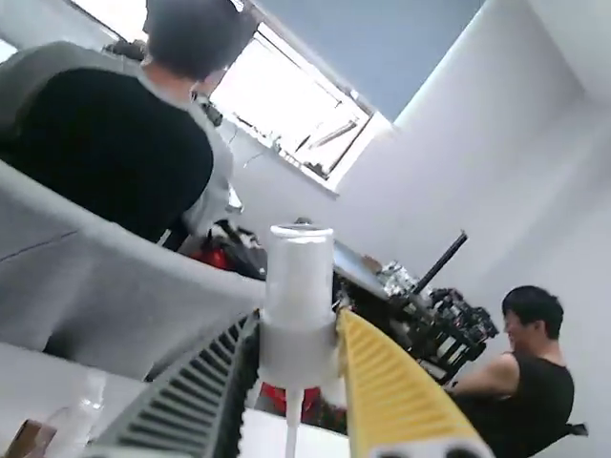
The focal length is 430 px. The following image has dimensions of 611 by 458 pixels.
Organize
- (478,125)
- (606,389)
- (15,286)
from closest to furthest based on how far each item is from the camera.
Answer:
(15,286) → (606,389) → (478,125)

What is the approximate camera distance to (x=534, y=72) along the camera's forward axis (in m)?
3.241

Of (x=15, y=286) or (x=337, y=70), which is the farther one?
(x=337, y=70)

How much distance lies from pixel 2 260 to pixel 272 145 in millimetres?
2454

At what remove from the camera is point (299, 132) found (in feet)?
9.395

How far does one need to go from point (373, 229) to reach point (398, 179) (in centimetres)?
42.7

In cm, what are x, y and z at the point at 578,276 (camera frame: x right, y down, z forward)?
(186.4, 31.0, 296.9)

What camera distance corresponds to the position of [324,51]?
2546 mm

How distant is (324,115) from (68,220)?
2.537 meters

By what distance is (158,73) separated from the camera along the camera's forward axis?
774 mm

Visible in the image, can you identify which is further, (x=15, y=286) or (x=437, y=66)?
(x=437, y=66)

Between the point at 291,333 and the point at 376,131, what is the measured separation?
3043mm

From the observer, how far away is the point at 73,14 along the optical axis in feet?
6.858

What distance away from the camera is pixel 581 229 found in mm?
3083

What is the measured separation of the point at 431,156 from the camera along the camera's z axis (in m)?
3.265

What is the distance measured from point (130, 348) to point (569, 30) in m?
3.599

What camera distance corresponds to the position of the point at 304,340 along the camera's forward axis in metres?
0.120

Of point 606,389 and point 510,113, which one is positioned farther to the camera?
point 510,113

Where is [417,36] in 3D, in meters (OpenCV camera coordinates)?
(0.697, -1.217, 2.711)

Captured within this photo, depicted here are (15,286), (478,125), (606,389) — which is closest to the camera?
(15,286)

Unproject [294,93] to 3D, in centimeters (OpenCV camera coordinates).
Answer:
(-7.5, -87.3, 272.7)

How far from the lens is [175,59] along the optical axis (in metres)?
0.768

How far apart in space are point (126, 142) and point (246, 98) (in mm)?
2035
